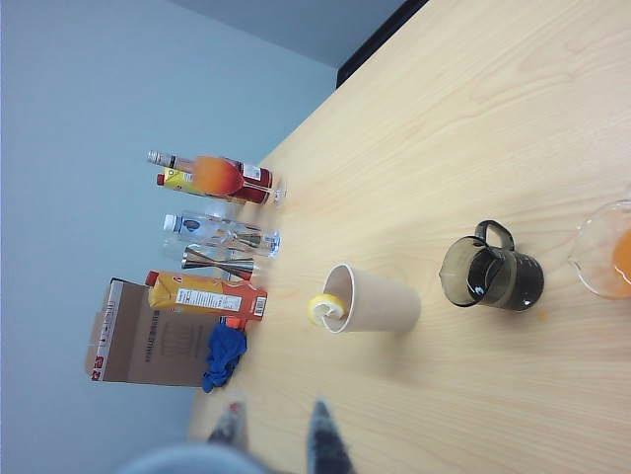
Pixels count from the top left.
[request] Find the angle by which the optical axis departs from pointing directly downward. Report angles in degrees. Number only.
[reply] 66
